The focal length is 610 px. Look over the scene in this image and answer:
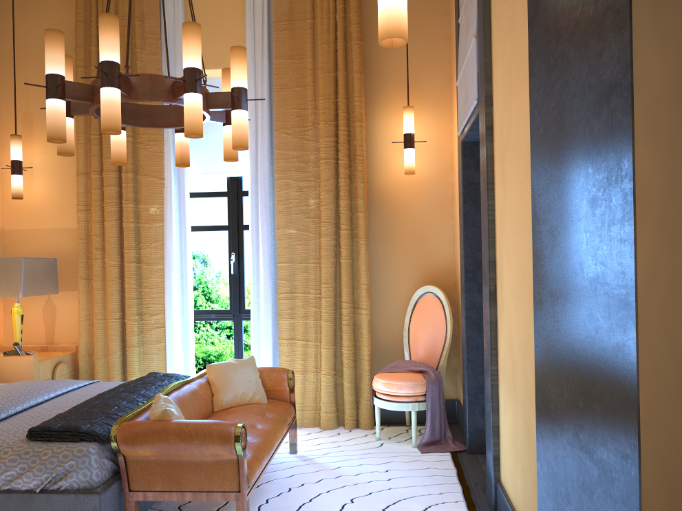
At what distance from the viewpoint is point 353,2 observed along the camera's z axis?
491 cm

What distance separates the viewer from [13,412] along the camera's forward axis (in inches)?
131

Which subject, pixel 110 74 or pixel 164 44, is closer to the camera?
pixel 110 74

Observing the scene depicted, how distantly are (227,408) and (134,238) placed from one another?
1825 millimetres

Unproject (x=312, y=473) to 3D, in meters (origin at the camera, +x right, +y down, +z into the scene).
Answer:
(-0.18, 1.38, 3.84)

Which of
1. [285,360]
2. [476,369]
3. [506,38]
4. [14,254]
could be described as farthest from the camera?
[14,254]

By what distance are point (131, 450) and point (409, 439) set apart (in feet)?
7.66

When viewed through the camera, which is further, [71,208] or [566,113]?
[71,208]

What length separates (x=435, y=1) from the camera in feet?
16.6

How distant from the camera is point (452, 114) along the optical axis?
16.5 feet

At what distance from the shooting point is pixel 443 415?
444 cm

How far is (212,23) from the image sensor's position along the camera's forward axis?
5.20 meters

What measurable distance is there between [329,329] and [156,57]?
8.71 feet

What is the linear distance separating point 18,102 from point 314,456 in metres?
3.93

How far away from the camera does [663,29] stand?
0.71m

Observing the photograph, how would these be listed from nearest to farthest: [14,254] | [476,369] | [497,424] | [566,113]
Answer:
[566,113], [497,424], [476,369], [14,254]

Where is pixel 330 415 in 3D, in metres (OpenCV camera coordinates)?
(-0.08, 1.27, 4.85)

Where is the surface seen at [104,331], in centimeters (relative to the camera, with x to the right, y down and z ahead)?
(-195, 63, 504)

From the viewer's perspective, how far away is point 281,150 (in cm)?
498

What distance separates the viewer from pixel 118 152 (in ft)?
11.8

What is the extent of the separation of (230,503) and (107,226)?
8.68ft

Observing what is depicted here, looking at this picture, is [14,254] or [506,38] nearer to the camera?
[506,38]

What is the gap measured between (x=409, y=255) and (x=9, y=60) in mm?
3844
